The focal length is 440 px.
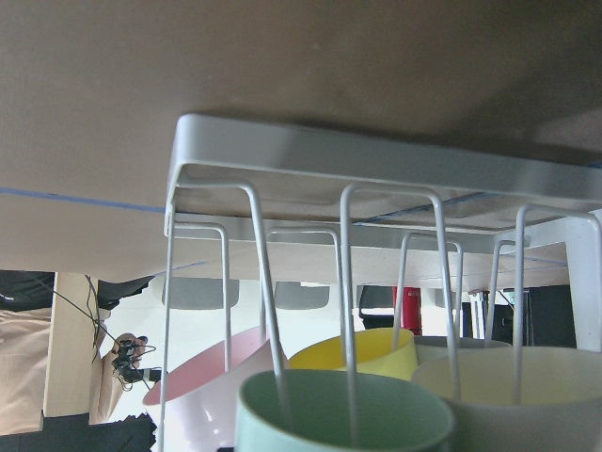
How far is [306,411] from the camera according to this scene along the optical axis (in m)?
0.165

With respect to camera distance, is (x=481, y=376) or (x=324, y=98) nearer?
(x=324, y=98)

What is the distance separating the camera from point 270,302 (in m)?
0.150

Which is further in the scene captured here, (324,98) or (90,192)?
(90,192)

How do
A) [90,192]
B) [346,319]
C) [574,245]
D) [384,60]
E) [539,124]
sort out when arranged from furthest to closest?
[574,245] → [90,192] → [346,319] → [539,124] → [384,60]

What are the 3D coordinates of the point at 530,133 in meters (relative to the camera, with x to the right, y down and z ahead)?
(0.073, -0.030, 0.140)

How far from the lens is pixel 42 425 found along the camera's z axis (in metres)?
1.039

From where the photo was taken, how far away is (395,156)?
144 millimetres

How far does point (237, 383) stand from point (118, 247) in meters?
0.215

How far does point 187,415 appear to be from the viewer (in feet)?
0.647

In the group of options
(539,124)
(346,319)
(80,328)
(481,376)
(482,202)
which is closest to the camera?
(539,124)

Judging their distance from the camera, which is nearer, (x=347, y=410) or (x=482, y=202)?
(x=347, y=410)

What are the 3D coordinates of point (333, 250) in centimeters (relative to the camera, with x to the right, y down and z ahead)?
(2.8, 1.9, 38.7)

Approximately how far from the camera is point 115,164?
0.167 m

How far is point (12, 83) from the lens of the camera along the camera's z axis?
10.8cm

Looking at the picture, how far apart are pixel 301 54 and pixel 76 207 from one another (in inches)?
7.13

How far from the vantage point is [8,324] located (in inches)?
55.80

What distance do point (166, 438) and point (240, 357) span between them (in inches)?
2.47

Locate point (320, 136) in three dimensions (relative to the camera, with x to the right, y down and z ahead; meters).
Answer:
(0.006, -0.029, 0.135)

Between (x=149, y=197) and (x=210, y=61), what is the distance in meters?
0.127

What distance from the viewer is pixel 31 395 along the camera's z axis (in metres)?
1.419

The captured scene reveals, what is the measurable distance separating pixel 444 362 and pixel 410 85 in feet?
0.416
